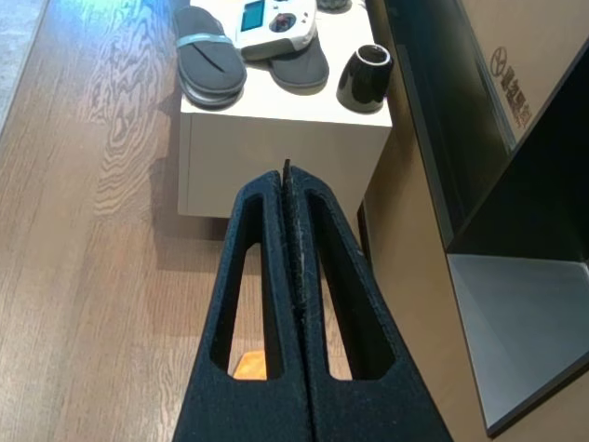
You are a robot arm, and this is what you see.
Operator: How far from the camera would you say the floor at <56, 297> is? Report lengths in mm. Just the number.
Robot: 1192
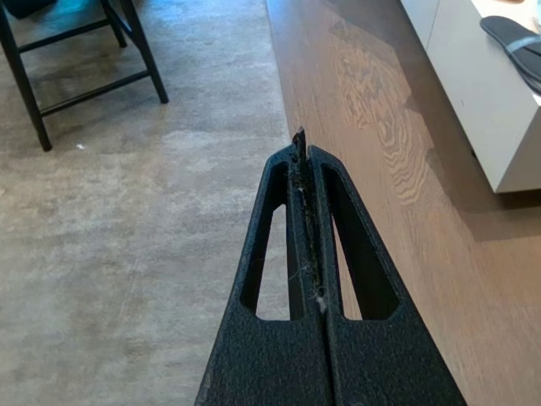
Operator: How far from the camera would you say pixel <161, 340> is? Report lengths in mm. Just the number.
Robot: 1182
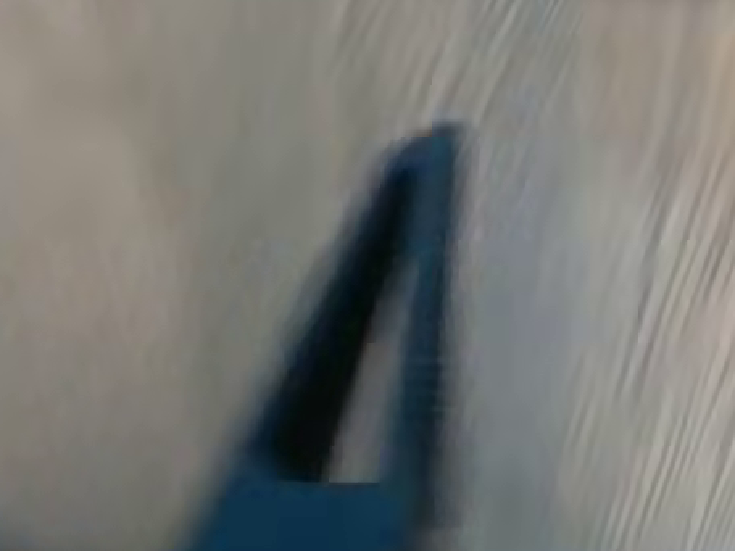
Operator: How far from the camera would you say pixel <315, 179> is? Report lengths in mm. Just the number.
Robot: 338
